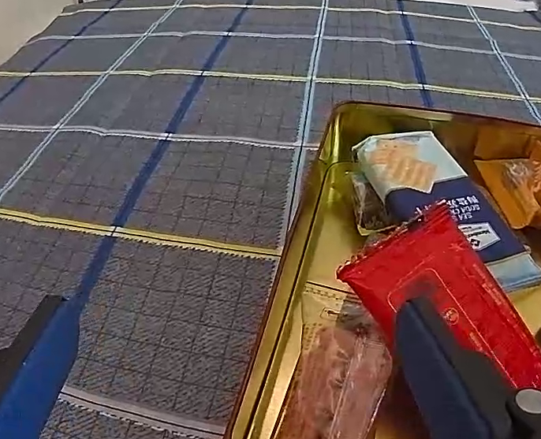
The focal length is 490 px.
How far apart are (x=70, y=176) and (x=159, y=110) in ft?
0.343

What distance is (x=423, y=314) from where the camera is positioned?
0.102 m

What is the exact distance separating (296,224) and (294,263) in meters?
0.018

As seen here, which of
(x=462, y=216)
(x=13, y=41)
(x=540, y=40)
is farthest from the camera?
(x=13, y=41)

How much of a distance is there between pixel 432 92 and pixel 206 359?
31.6 cm

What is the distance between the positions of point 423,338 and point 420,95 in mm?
353

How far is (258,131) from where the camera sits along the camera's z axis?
370mm

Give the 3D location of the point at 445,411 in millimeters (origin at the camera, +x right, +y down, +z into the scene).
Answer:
(34, 37, 85)

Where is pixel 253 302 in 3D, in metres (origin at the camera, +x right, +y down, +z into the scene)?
(-0.008, 0.043, 0.250)

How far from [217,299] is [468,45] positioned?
42.9 cm

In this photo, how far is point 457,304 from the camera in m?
0.182

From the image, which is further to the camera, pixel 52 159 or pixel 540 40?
pixel 540 40

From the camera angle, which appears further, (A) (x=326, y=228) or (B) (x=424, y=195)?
(A) (x=326, y=228)

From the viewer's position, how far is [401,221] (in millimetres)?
236

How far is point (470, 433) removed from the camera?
75 mm

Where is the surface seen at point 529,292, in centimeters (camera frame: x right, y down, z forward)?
(14.5, 4.3, 24.4)

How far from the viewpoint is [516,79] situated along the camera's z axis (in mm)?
435

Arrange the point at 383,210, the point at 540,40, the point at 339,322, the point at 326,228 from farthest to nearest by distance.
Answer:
the point at 540,40 → the point at 326,228 → the point at 383,210 → the point at 339,322

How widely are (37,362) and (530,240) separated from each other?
27.6cm

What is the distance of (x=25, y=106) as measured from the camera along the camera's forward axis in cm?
42.0

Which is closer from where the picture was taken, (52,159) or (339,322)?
(339,322)

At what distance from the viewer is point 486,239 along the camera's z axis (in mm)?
219

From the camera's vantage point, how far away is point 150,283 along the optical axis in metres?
0.260
